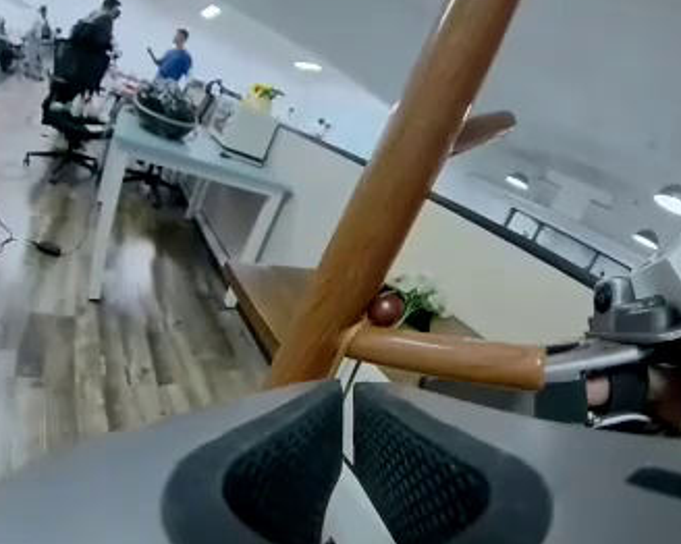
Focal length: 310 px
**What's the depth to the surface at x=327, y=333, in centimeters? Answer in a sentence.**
The surface at x=327, y=333 sits 15.3 cm from the camera.

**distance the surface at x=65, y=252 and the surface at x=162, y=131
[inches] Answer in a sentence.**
The distance of the surface at x=65, y=252 from the surface at x=162, y=131 is about 33.4 in.

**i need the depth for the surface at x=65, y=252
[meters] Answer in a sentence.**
Seen from the camera, the surface at x=65, y=252 lies at a depth of 1.303 m.

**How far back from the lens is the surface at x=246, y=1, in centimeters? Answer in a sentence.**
The surface at x=246, y=1 lies at roughly 286.9 cm from the camera.

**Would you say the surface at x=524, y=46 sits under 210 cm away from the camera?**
No.

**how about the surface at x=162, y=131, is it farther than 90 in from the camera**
No.

